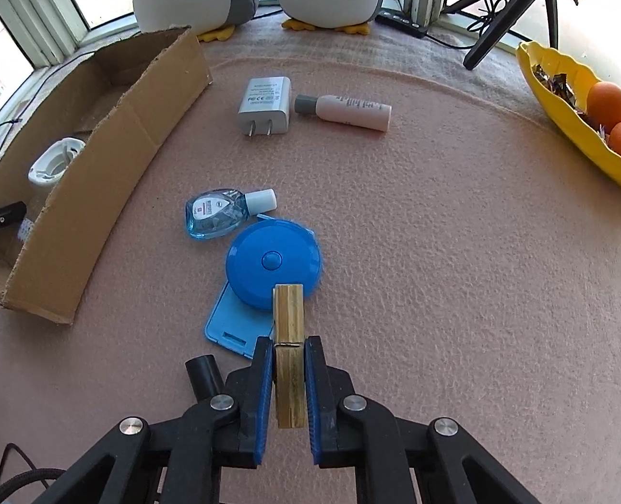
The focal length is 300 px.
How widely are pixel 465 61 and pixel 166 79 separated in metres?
0.300

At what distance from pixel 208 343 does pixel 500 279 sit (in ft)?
0.588

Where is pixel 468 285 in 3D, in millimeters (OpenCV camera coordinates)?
(94, 19, 158)

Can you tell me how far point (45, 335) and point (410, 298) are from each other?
0.259 metres

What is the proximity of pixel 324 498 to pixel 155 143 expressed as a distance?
0.861ft

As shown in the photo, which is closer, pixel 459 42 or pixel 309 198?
pixel 309 198

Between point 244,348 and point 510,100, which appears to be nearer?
point 244,348

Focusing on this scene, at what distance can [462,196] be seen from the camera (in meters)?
0.182

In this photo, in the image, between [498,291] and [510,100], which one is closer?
[498,291]

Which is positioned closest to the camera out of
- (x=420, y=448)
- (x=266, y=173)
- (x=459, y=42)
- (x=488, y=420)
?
(x=420, y=448)

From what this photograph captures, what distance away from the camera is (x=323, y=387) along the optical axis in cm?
8.1

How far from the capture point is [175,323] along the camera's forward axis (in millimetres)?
156

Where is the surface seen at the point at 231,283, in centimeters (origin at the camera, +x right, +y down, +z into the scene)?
(-4.0, 1.6, 14.7)

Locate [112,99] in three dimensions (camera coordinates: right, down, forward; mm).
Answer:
(-217, -177, 247)

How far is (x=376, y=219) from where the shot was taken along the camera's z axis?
177mm

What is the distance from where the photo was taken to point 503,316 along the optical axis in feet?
0.490

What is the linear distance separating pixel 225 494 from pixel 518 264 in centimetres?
22.5

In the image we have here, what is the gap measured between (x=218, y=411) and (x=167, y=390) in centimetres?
9.9

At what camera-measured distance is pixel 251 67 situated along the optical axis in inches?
9.82

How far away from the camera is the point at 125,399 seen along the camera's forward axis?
0.137 m

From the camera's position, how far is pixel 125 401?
0.137 m

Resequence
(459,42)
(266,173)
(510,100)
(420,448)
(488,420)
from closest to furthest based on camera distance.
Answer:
(420,448) < (488,420) < (266,173) < (510,100) < (459,42)

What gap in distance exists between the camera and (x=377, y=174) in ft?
0.623
